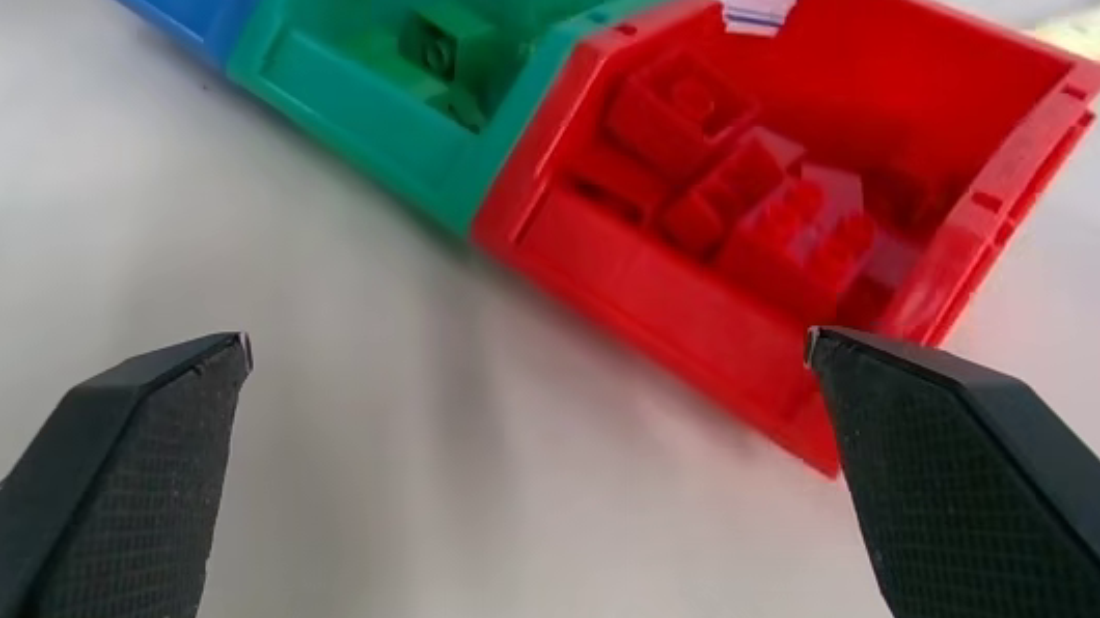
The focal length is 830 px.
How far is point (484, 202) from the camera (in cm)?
24.4
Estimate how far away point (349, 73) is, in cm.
27.1
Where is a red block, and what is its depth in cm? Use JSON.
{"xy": [858, 152], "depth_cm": 30.9}
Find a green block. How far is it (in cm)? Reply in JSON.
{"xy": [414, 48], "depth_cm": 32.9}
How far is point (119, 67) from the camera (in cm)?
35.2
